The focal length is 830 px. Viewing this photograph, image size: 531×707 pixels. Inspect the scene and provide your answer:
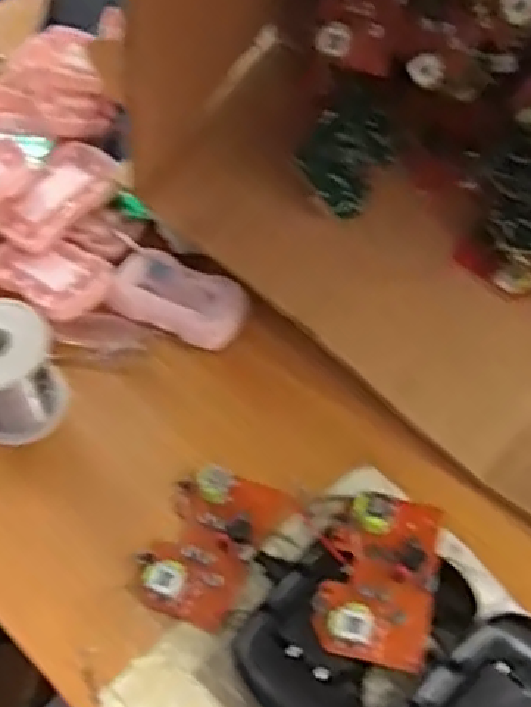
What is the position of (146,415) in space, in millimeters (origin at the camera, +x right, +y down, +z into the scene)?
(-75, 39, 519)

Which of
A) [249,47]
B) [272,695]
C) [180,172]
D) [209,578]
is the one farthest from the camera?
[249,47]

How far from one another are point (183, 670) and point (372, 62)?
0.406m

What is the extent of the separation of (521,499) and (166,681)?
228mm

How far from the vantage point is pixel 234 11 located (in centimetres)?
52.7

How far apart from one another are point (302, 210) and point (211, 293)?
0.078 metres

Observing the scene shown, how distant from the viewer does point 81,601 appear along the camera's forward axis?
0.446 meters

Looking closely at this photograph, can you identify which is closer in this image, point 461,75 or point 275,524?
point 275,524

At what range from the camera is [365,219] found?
0.539m

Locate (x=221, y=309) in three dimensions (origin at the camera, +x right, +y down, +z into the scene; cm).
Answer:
(-2.9, -2.8, 54.1)

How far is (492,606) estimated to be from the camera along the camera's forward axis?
1.399 ft

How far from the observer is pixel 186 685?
414 mm

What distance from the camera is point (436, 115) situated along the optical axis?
1.910 ft

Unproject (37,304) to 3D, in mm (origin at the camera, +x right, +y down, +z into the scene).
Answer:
(-142, -30, 520)

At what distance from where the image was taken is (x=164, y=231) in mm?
564

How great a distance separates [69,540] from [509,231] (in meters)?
0.331

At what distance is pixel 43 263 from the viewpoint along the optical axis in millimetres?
559

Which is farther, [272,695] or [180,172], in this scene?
[180,172]

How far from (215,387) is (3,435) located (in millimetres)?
134

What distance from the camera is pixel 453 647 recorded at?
0.416 metres

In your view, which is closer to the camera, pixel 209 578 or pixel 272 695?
pixel 272 695

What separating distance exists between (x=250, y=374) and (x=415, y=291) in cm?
11.6

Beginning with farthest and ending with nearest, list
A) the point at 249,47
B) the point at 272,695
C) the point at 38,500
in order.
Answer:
1. the point at 249,47
2. the point at 38,500
3. the point at 272,695
